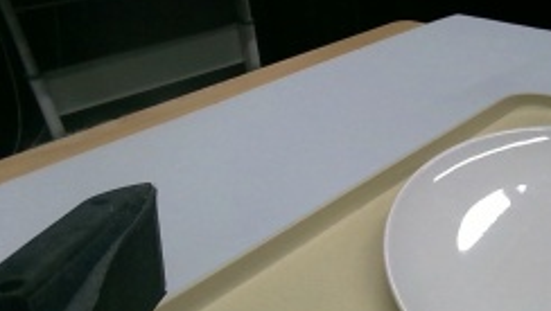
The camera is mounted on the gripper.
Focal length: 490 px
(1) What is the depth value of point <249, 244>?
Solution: 0.303 metres.
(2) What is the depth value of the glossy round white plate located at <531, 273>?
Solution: 0.239 metres.
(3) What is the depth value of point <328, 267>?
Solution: 0.271 metres.
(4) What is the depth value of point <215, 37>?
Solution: 1.949 metres.
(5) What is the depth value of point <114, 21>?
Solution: 1.747 metres.
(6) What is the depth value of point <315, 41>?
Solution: 1.879 metres.
